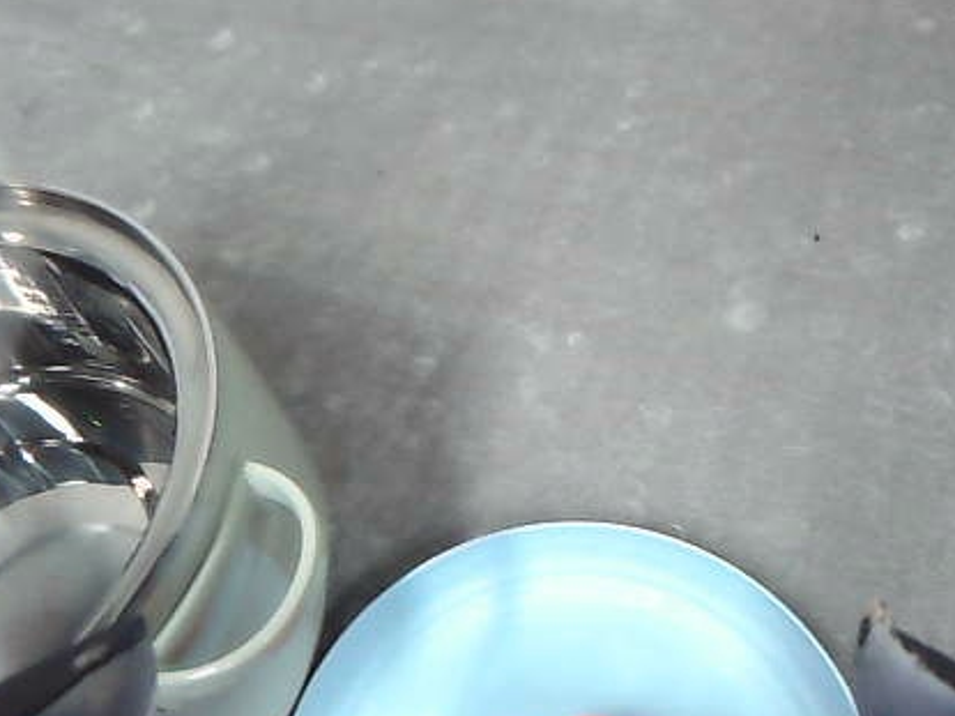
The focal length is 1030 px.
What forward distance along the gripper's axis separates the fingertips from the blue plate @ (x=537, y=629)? 22.2 centimetres
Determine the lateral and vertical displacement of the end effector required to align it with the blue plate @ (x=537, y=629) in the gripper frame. 1.2 centimetres right, 13.4 centimetres down
